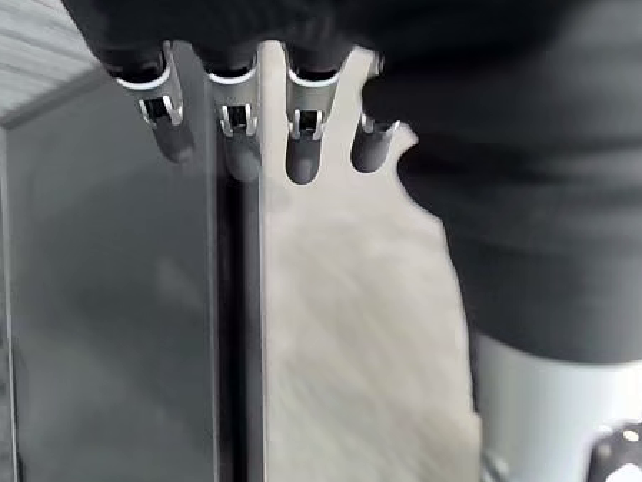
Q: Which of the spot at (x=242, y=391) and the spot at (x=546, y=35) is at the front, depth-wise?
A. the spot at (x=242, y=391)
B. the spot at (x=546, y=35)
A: B. the spot at (x=546, y=35)
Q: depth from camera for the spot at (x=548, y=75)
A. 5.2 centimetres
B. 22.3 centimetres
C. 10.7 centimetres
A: A. 5.2 centimetres
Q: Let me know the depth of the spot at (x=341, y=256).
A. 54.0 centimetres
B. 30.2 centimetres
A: B. 30.2 centimetres
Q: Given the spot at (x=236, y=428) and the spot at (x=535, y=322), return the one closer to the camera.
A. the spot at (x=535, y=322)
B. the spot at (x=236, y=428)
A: A. the spot at (x=535, y=322)
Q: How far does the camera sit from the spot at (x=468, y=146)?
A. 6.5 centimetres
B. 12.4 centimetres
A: A. 6.5 centimetres
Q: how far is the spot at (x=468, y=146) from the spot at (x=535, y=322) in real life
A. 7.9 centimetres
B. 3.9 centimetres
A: B. 3.9 centimetres
